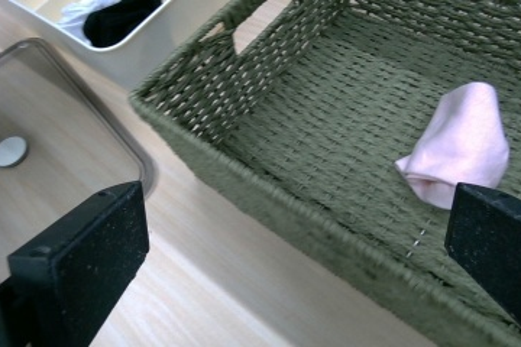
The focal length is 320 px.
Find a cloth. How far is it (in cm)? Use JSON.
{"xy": [462, 145], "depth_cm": 22.3}
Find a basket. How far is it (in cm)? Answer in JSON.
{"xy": [281, 109], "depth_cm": 30.8}
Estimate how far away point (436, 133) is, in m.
0.243
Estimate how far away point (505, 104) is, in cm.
28.4
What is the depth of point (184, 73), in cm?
21.1
